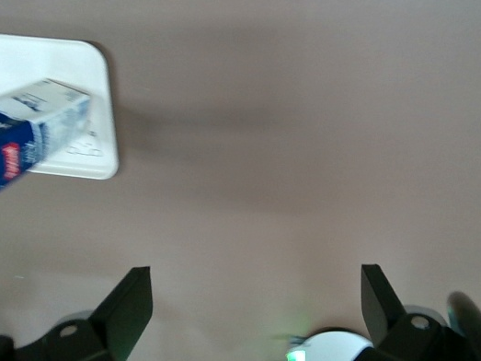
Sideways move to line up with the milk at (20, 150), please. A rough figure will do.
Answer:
left by 29 centimetres
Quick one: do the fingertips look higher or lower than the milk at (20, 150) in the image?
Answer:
lower
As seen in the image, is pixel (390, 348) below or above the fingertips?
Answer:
below
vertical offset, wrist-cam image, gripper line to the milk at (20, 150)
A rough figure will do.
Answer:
up by 2 centimetres
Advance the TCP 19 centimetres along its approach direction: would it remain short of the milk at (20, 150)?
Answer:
yes
